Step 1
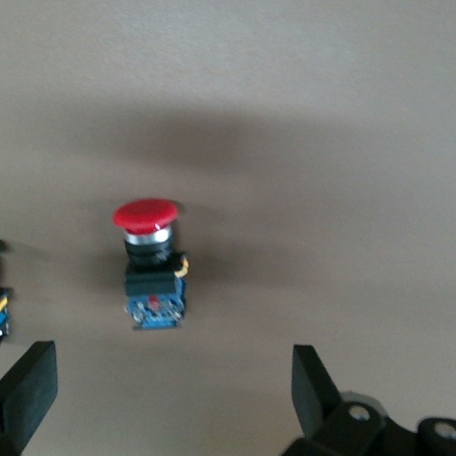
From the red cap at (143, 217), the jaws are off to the right as seen in the photo.
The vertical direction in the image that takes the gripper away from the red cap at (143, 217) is down.
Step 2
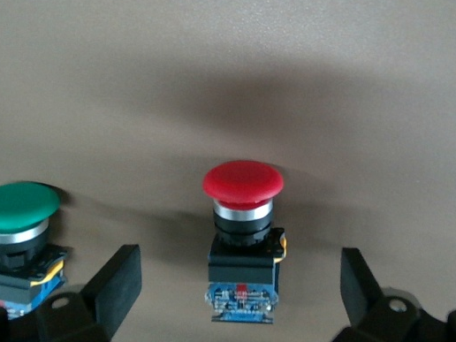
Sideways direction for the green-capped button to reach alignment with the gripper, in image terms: right.
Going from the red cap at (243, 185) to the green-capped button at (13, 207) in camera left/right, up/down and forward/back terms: 116mm to the left, 13mm down and 10mm forward.
